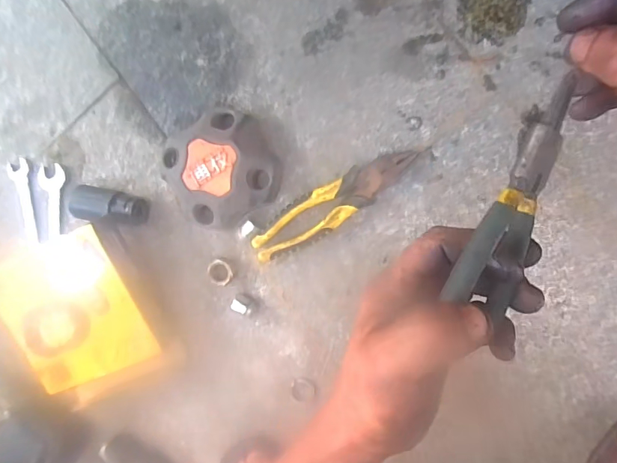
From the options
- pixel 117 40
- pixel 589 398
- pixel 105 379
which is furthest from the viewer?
pixel 105 379

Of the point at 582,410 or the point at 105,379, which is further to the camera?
the point at 105,379

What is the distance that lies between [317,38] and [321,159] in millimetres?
128

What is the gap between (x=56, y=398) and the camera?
52.6cm

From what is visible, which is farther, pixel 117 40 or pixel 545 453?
pixel 117 40

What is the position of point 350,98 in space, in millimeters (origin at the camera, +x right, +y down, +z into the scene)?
(45, -141, 447)

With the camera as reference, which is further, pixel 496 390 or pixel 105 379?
pixel 105 379

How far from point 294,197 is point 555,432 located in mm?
364

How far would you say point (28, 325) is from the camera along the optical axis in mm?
501

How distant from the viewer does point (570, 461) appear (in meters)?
0.420

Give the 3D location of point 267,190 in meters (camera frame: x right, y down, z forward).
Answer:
(-0.044, -0.044, 0.460)

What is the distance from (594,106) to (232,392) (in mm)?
452

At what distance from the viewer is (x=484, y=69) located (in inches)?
16.52

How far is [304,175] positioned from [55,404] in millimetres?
412

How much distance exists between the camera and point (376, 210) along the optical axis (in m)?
0.448

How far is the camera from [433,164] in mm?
434

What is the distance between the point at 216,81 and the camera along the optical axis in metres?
0.478

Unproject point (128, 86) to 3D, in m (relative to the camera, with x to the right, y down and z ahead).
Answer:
(-0.209, -0.169, 0.499)

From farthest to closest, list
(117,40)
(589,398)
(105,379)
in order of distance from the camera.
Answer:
(105,379) → (117,40) → (589,398)

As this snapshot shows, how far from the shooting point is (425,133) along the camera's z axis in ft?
1.426

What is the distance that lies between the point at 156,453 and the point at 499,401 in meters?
0.412

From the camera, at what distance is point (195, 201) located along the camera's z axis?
455 mm

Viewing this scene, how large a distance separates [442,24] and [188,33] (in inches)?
10.87
